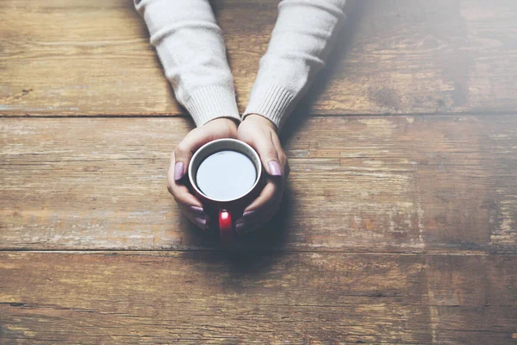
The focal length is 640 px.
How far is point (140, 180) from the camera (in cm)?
86.4
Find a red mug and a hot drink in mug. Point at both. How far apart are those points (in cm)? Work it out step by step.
Red mug: pixel (227, 204), depth ≈ 72.0 cm
Hot drink in mug: pixel (226, 180), depth ≈ 74.6 cm
Offset in the image plane ≈ 2.7 cm
Depth offset = 74.6 - 72.0 = 2.6 cm
Distance = √(offset in the image plane² + depth offset²) = √(2.7² + 2.6²) = 3.7 cm
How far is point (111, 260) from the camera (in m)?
0.823
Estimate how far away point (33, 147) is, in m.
0.890
